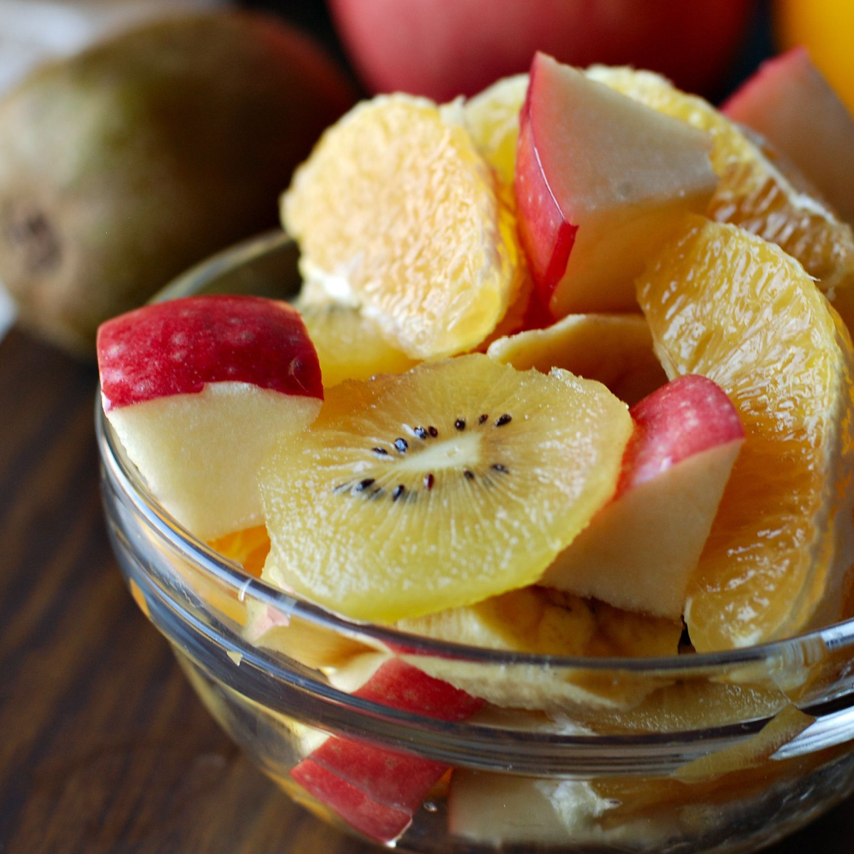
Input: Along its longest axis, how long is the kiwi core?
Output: 1.1 centimetres
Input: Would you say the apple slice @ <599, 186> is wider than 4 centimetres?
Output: No
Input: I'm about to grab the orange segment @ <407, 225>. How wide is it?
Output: 3.0 centimetres
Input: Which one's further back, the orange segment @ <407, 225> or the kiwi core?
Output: The orange segment
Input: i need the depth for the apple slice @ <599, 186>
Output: 19.3 centimetres
